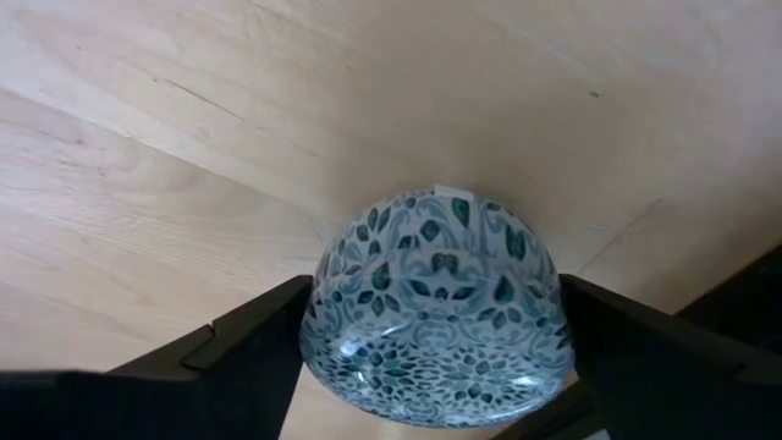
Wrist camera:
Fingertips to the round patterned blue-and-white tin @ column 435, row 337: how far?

~29 millimeters.

